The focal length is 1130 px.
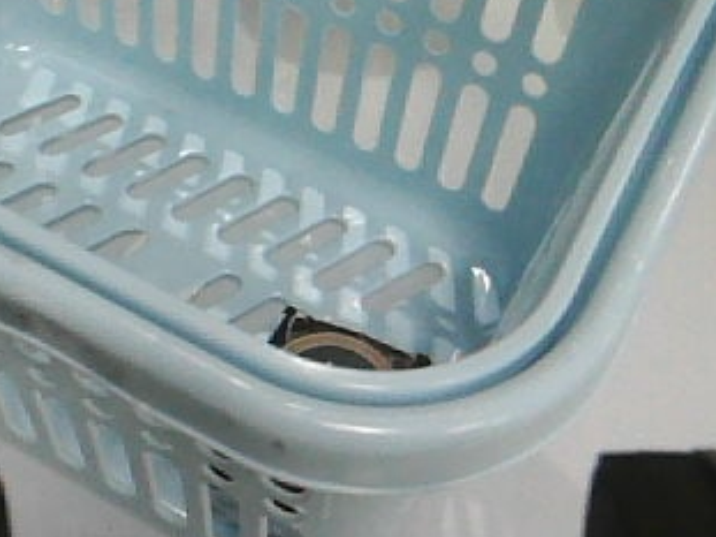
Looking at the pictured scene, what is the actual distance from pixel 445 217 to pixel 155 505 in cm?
17.2

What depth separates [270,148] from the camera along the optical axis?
1.573 feet

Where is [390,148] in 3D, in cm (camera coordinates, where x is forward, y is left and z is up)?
(45.2, -1.3, 4.8)

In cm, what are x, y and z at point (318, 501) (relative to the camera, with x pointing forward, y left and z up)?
(28.4, 1.0, -5.8)

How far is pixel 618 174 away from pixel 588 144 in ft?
0.437

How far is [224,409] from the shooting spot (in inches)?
8.33

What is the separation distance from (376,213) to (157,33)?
0.119 metres

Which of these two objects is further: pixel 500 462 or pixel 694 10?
pixel 694 10

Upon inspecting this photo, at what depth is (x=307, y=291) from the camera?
44.5cm

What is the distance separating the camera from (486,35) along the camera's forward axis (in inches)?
15.61

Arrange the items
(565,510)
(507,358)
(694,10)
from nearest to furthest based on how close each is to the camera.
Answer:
(507,358) < (694,10) < (565,510)

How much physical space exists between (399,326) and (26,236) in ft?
0.762

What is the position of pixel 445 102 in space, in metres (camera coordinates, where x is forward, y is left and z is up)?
(0.422, -0.032, 0.062)

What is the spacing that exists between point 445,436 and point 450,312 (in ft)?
0.777

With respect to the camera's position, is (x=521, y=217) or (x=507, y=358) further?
(x=521, y=217)

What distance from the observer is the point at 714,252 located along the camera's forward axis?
48.7 cm

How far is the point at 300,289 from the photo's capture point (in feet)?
1.461

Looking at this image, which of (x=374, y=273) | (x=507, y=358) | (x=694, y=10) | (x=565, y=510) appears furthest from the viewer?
(x=374, y=273)

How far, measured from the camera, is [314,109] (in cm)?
45.9

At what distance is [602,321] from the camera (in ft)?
0.754

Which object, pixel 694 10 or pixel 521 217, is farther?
pixel 521 217

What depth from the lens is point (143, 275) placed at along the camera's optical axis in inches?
17.30

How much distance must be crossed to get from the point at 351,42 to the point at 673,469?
33.3cm
